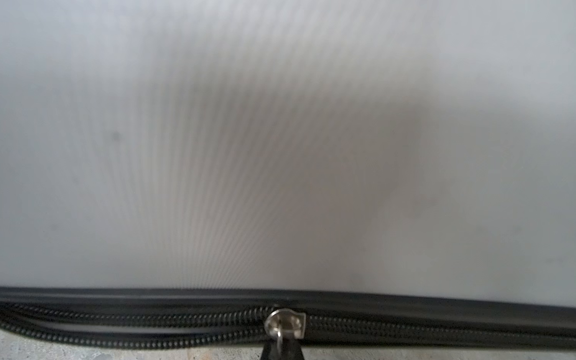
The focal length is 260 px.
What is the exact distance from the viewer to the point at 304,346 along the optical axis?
0.13 m

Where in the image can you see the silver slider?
(285, 324)

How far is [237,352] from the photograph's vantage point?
0.17m

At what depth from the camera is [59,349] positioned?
0.521 ft

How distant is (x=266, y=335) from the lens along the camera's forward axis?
0.10 m
